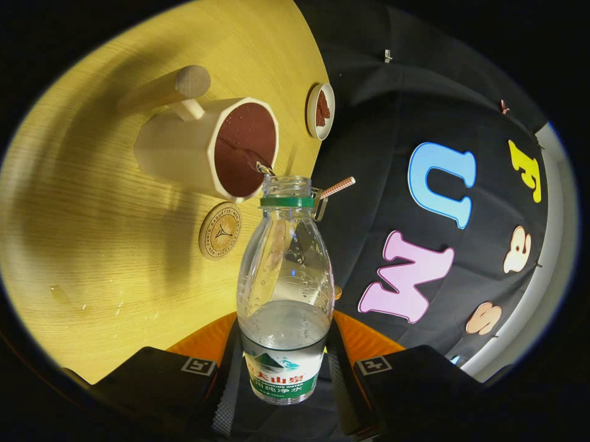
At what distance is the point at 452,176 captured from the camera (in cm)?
55.5

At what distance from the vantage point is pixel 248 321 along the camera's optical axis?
9.8 cm

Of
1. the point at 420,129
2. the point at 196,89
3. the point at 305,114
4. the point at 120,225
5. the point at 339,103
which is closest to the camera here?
the point at 196,89

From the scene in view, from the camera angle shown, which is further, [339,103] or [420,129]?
[339,103]

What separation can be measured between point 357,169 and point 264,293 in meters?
0.667

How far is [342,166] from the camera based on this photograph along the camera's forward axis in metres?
0.684

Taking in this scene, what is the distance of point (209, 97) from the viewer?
0.178 meters

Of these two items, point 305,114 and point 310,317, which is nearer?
point 310,317

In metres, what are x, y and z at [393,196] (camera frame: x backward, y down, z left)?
(-0.626, -0.097, -0.336)

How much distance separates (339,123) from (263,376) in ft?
2.780

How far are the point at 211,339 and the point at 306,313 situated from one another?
0.194ft

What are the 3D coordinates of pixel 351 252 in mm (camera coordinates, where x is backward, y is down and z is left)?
(-661, 120, -192)

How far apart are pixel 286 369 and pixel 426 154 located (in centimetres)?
79.8

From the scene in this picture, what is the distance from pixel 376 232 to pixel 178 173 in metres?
0.636

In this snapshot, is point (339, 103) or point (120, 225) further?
point (339, 103)

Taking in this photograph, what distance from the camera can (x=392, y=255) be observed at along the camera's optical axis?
618 mm

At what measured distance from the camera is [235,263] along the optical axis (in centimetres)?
33.8

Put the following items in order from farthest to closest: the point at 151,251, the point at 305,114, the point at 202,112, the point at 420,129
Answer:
the point at 420,129 → the point at 305,114 → the point at 151,251 → the point at 202,112

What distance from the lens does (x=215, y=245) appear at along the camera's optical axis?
268 mm

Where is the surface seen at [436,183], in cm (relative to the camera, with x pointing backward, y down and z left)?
(-57.6, -15.9, -50.4)

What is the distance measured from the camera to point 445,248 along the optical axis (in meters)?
0.558

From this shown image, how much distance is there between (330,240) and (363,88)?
2.547 ft

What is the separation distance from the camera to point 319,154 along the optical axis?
27.97 inches
